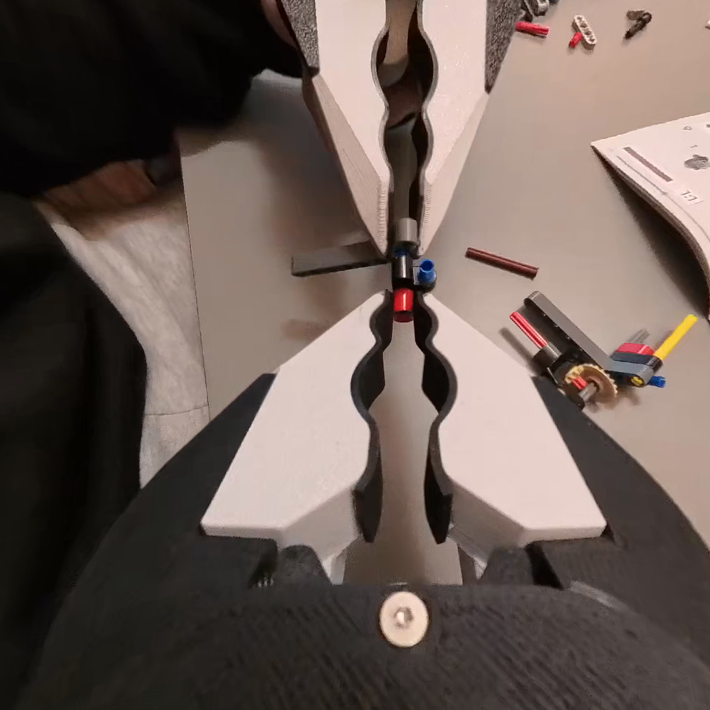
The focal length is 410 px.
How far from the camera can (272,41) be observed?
22.6cm

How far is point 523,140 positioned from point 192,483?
0.879ft

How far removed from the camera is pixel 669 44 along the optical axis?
25.6cm

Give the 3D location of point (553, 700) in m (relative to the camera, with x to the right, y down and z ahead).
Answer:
(0.021, 0.036, 0.043)

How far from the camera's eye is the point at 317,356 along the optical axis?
0.334 feet

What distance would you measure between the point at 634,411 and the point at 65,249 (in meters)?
0.343

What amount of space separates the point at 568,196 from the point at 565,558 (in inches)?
9.13

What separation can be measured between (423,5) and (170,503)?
0.173m

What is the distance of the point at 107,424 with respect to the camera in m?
0.238

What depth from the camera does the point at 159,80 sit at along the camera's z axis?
24.2 centimetres

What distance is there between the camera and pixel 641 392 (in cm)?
18.7

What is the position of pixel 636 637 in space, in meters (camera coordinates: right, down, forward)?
(0.033, 0.033, 0.046)

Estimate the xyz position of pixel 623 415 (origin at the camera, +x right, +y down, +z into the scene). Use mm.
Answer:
(131, 28, 185)

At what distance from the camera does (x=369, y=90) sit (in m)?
0.138

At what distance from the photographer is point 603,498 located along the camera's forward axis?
0.065m

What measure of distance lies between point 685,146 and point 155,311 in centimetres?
35.7

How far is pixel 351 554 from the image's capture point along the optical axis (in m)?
0.182

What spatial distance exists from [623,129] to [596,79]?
0.047 meters
